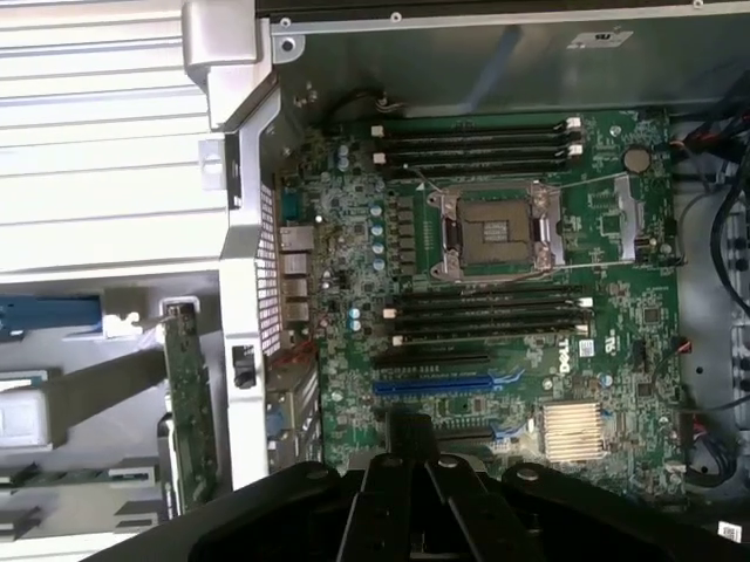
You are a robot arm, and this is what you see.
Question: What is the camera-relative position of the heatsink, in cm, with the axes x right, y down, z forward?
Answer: 15.5, 11.1, 35.2

